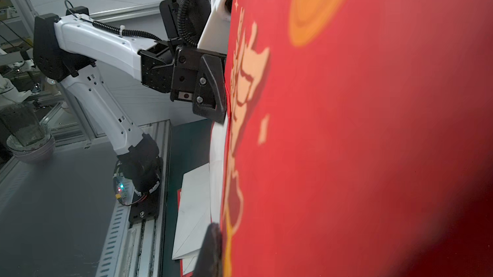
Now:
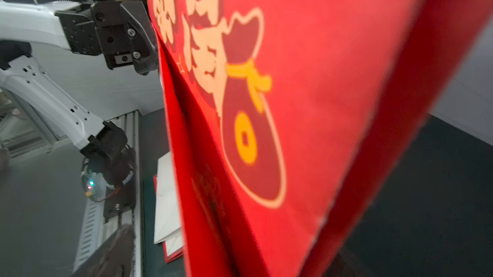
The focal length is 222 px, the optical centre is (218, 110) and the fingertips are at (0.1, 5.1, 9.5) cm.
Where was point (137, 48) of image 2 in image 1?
[202, 95]
